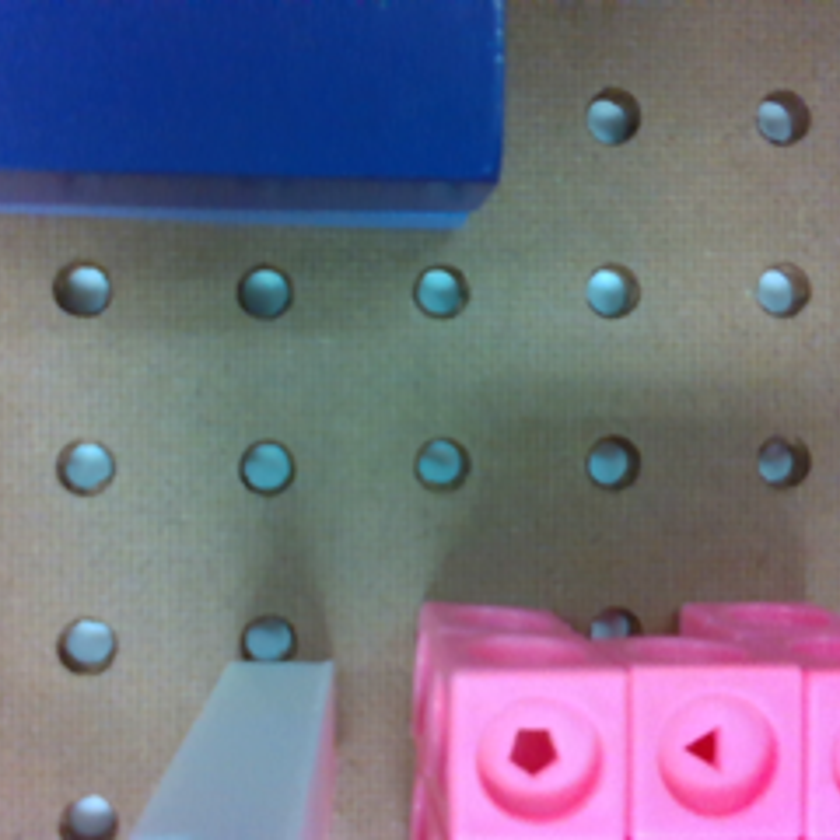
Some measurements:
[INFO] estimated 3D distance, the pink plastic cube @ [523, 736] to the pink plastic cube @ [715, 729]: 2.1 cm
